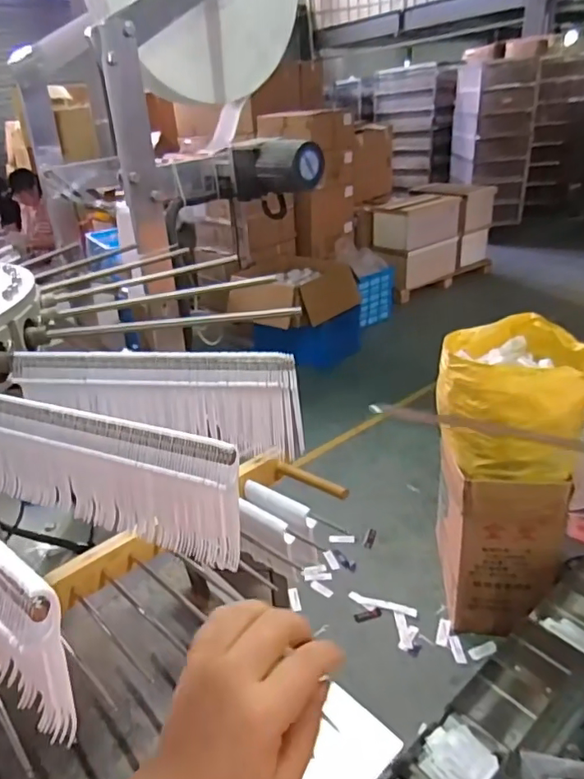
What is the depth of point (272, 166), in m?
0.77
